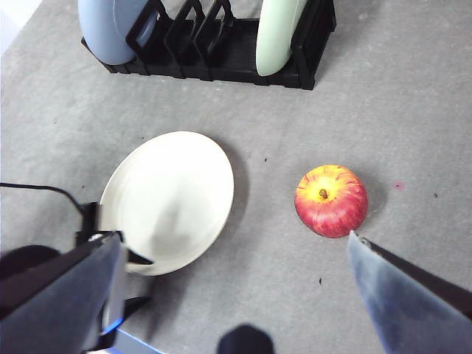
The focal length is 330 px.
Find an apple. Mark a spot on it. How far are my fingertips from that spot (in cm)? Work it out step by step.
Where the fingertips would meet: at (241, 240), depth ≈ 13.4 cm
Apple: at (332, 203), depth ≈ 31.7 cm
Forward = object depth - fingertip depth = 31.7 - 13.4 = 18.3 cm
Right of the fingertips ≈ 8.6 cm
Down from the fingertips ≈ 0.0 cm
Distance = √(forward² + right² + down²) = √(18.3² + 8.6² + 0.0²) = 20.2 cm
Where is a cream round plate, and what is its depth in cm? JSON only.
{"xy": [167, 195], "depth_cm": 46.6}
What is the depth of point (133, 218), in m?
0.469
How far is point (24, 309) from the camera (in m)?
0.075
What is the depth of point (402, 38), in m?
0.441
